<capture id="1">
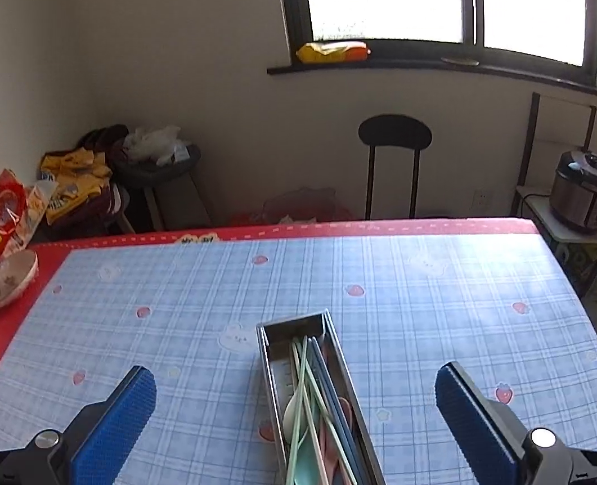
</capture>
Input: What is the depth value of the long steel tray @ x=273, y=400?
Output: About 35.6 cm
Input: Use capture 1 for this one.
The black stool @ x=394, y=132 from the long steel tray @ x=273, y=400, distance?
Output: About 96.8 cm
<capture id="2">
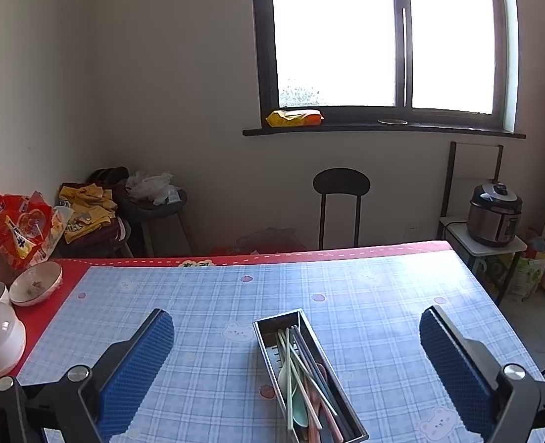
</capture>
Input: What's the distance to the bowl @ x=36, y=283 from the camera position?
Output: About 69.8 cm
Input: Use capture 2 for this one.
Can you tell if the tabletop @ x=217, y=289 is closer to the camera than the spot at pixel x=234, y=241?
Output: Yes
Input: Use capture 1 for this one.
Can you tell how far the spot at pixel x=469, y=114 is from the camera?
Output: About 116.9 cm
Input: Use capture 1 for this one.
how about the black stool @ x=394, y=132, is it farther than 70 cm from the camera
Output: Yes
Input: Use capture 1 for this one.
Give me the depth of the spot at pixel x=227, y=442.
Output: About 35.2 cm
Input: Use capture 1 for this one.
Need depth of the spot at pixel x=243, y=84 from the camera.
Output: About 118.4 cm
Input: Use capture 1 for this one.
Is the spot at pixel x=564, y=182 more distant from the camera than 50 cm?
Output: Yes
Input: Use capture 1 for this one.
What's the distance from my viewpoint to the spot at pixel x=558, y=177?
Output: About 103.2 cm
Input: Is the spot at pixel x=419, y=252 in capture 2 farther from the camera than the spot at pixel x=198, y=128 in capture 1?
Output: No
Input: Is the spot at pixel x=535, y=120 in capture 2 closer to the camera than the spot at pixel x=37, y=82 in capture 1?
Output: No
